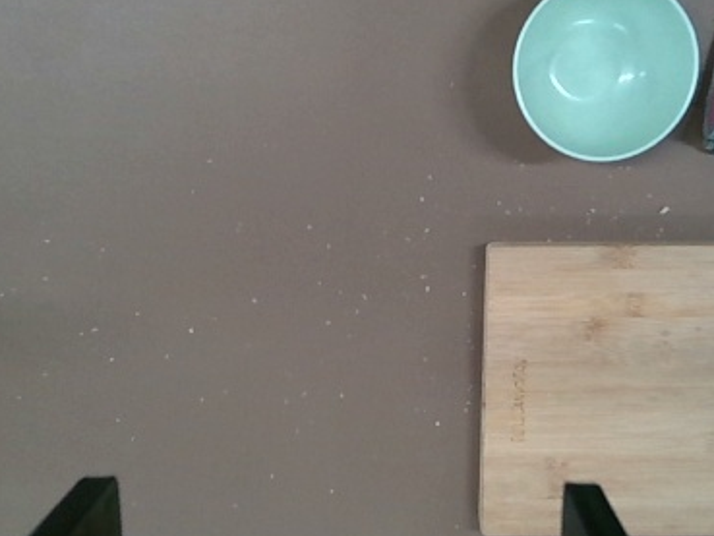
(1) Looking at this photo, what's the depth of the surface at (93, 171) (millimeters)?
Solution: 557 mm.
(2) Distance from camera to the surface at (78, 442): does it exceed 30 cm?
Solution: Yes.
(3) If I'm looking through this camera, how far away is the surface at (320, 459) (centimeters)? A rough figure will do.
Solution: 61 cm.
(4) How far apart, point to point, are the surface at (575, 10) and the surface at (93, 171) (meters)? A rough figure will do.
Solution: 0.36 m.
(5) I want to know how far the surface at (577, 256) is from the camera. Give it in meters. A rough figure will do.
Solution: 0.54 m.
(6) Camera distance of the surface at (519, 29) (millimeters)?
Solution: 513 mm.
